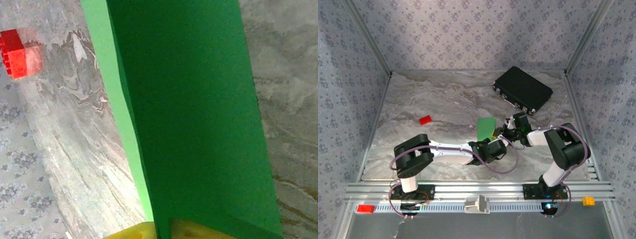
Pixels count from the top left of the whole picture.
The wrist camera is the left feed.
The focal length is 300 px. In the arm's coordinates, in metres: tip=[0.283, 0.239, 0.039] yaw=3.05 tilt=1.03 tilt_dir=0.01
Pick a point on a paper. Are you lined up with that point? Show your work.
Paper: pixel (182, 91)
Going straight down, the gripper lands at: (187, 221)
Offset right in the image ≈ -0.012 m
Offset up in the image ≈ 0.041 m
Image right, in the arm's axes = (cos(yaw), sin(yaw)) = (cos(3.05), sin(3.05)) = (-0.996, 0.091)
Image up, in the arm's axes = (-sin(yaw), cos(yaw)) = (-0.091, -0.996)
Move = offset right × image right + offset up × image up = -0.012 × (-0.996, 0.091) + 0.041 × (-0.091, -0.996) = (0.008, -0.042) m
Goal = tip + move = (0.283, 0.239) + (0.008, -0.042) = (0.291, 0.197) m
Distance to move = √(0.008² + (-0.042)²) = 0.043 m
Lined up (within 0.02 m)? 0.043 ≥ 0.02, so no
